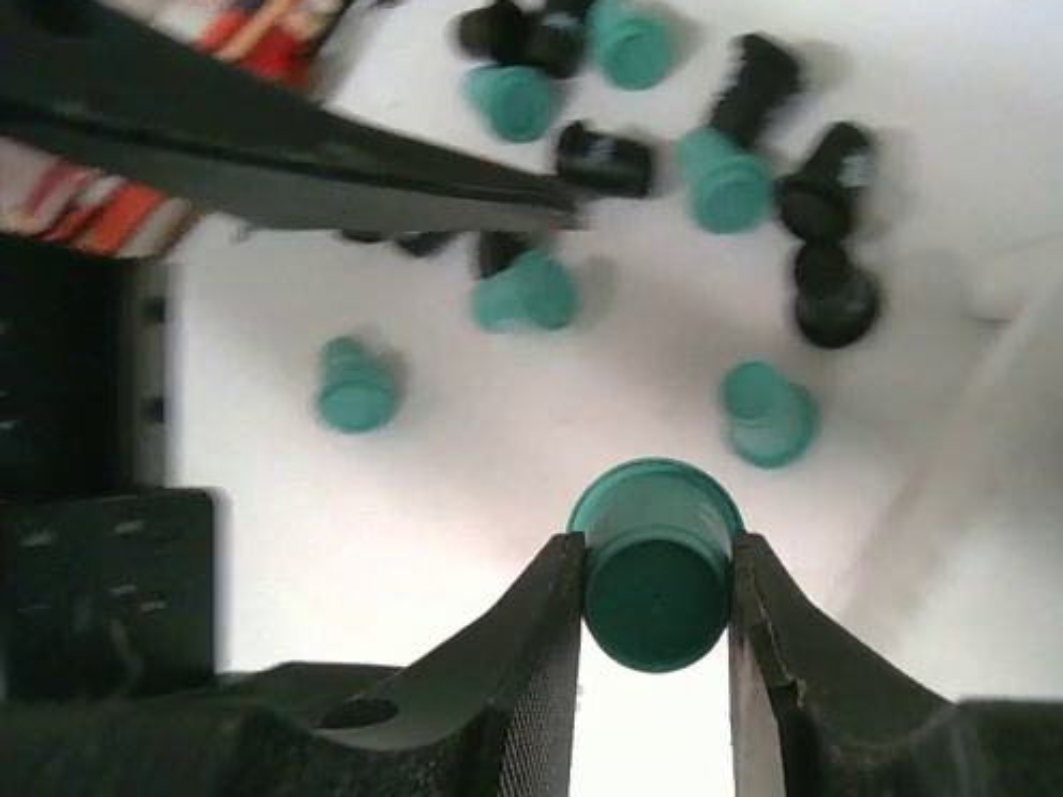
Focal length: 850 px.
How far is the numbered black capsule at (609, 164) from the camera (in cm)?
38.0
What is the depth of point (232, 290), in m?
0.497
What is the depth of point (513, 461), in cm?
38.0
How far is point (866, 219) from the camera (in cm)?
34.5
